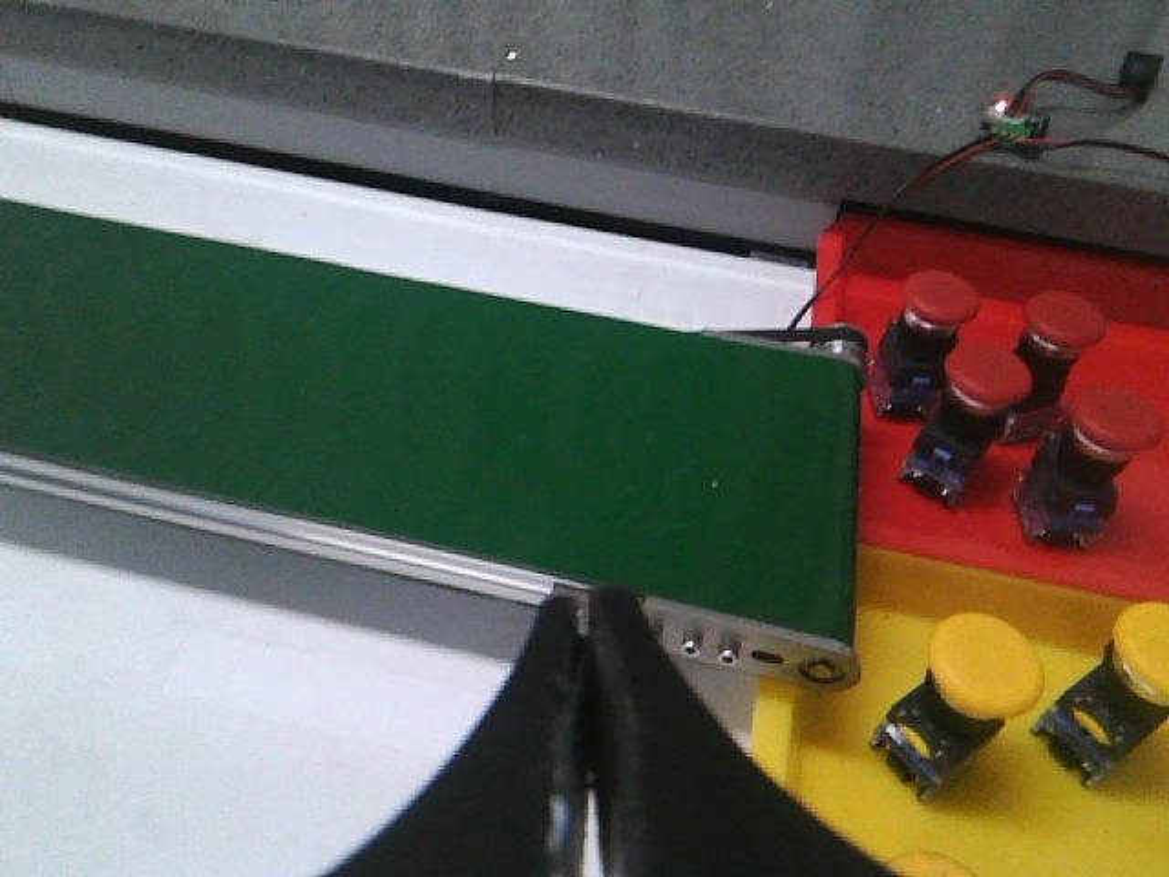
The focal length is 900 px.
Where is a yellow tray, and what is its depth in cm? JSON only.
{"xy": [1016, 813], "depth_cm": 34.9}
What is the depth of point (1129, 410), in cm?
39.3
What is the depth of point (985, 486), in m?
0.46
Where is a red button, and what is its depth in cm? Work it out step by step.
Location: (939, 296)
Opposite edges: (905, 298), (978, 298)
Size in the image = 978 - 905 = 73 px
True size ≈ 3.5 cm
Depth = focal length × true size / size in the image = 900 × 3.5 / 73 = 43.2 cm
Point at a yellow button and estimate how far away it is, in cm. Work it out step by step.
Location: (983, 665)
Opposite edges: (930, 666), (1040, 666)
Size in the image = 1040 - 930 = 110 px
True size ≈ 3.6 cm
Depth = focal length × true size / size in the image = 900 × 3.6 / 110 = 29.5 cm
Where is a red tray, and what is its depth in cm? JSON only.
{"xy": [1126, 565], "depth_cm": 43.0}
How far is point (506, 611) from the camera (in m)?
0.40
